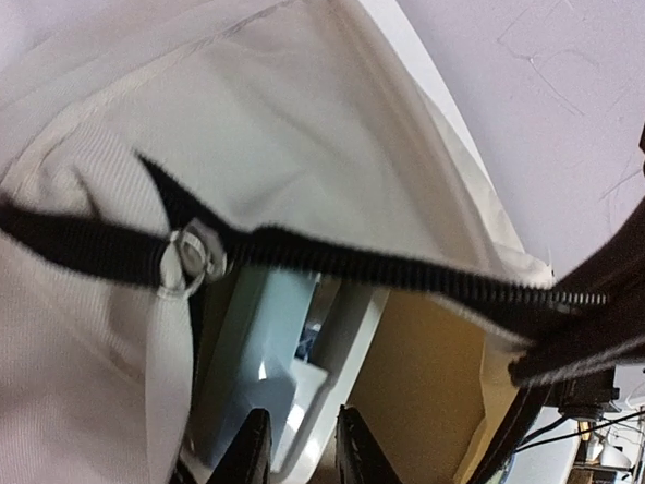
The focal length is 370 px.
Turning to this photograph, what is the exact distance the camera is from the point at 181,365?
0.07 meters

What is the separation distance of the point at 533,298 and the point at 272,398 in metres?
0.07

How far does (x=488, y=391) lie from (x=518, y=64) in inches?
15.40

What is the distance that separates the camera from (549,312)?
6.7cm

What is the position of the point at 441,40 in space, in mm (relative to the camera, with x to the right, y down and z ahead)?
(154, -254, 408)

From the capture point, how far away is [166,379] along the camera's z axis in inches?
2.83

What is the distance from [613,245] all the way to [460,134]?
0.40 meters

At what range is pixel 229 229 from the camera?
0.235 feet

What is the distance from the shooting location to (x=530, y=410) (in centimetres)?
10.2

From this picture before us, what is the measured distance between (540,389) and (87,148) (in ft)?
0.47

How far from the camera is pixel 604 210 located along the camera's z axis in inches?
16.03

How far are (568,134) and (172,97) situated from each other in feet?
1.54

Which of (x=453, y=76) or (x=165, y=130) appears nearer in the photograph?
(x=165, y=130)

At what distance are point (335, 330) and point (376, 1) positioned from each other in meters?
0.40

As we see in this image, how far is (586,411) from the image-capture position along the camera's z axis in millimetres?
316

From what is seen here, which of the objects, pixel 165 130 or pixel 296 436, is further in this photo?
pixel 296 436

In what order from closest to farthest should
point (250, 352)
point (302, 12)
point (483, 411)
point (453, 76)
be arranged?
point (250, 352)
point (302, 12)
point (483, 411)
point (453, 76)

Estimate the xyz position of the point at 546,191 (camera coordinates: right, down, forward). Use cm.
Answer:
(31.0, -6.8, 44.7)

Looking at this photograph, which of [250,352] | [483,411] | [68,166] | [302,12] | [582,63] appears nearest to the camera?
[68,166]

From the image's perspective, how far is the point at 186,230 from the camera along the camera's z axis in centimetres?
6.8

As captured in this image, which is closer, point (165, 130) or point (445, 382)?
point (165, 130)

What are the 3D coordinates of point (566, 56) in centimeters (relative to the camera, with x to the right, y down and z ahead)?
(28.6, -21.2, 33.1)

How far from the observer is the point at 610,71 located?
30.6cm
